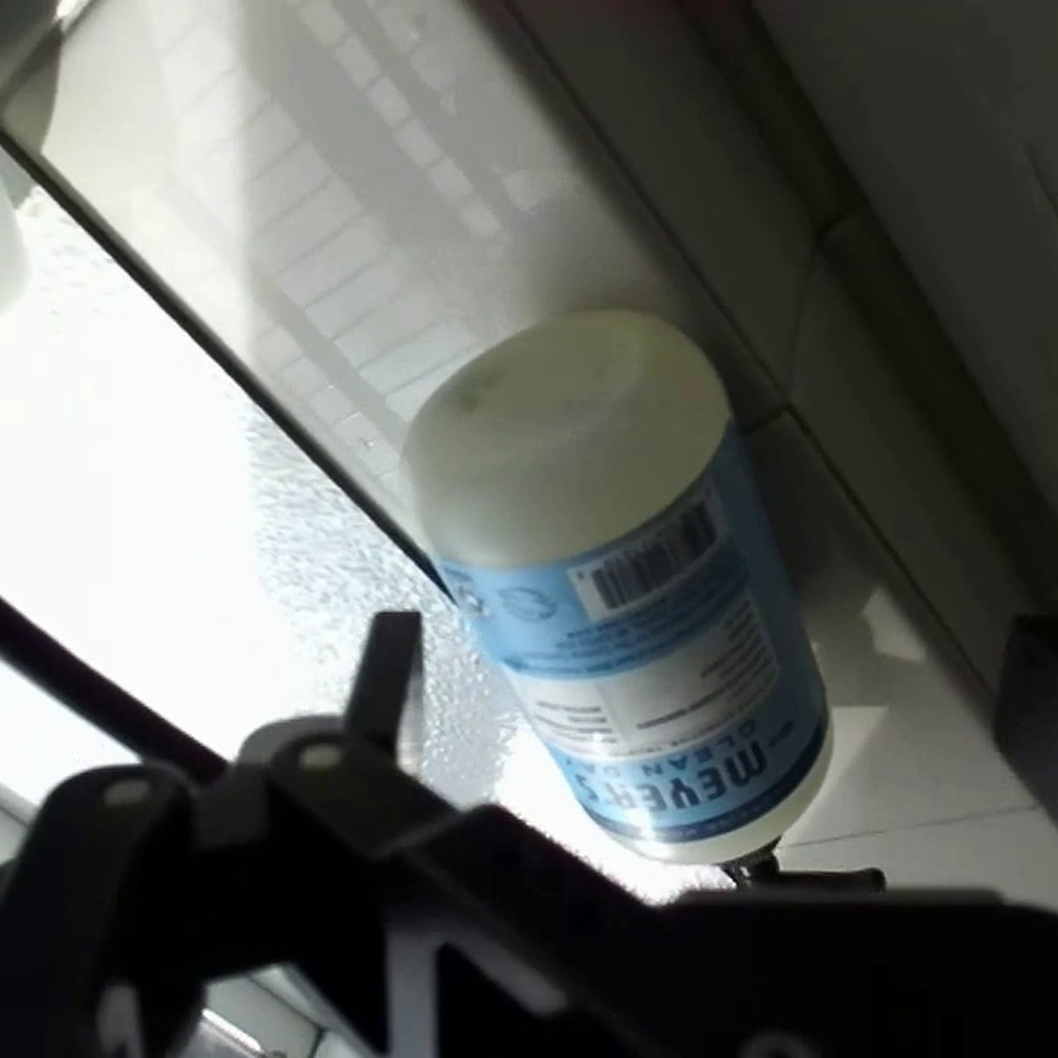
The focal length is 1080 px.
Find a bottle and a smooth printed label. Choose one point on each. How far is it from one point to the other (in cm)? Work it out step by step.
Bottle: at (594, 534), depth ≈ 18.9 cm
Smooth printed label: at (641, 637), depth ≈ 20.1 cm
Offset in the image plane ≈ 2.1 cm
Depth offset = 20.1 - 18.9 = 1.2 cm
Straight-line distance = √(offset in the image plane² + depth offset²) = √(2.1² + 1.2²) = 2.4 cm
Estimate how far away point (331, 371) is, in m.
0.260
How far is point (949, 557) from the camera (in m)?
0.296
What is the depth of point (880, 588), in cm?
26.4
